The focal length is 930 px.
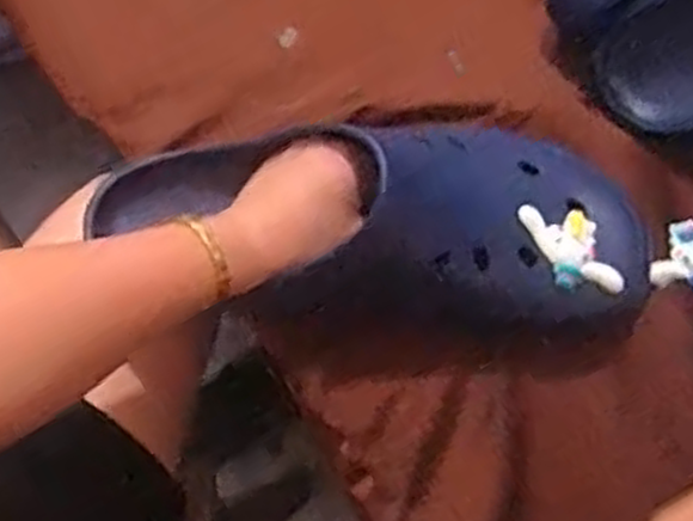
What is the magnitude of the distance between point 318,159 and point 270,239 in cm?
4.9

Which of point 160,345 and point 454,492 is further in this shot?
point 160,345

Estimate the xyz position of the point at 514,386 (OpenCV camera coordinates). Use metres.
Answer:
(0.095, 0.072, 0.531)

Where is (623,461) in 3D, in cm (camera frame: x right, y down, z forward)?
(15.4, 11.2, 52.3)

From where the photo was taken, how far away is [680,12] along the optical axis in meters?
0.537

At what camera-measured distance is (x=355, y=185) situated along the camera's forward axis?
47.6 cm

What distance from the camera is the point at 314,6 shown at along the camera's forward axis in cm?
61.3

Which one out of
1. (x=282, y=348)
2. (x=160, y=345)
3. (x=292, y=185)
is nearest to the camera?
(x=292, y=185)

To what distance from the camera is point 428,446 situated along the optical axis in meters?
0.521

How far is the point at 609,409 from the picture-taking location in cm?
53.2

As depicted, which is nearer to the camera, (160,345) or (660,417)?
(660,417)

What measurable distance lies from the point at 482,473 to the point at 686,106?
243mm

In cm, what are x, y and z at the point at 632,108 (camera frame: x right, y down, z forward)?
(17.0, -9.1, 56.0)

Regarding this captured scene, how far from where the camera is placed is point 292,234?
0.478m

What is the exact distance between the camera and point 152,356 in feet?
1.949

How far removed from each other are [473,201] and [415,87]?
124 millimetres

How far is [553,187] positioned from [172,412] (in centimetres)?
28.2

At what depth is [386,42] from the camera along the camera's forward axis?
1.979ft

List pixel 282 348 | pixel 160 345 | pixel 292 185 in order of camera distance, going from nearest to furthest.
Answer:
1. pixel 292 185
2. pixel 282 348
3. pixel 160 345

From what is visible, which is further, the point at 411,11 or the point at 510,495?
the point at 411,11

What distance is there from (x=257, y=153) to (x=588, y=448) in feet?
0.812

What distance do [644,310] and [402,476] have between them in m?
0.170

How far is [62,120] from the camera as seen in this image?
82.6 cm
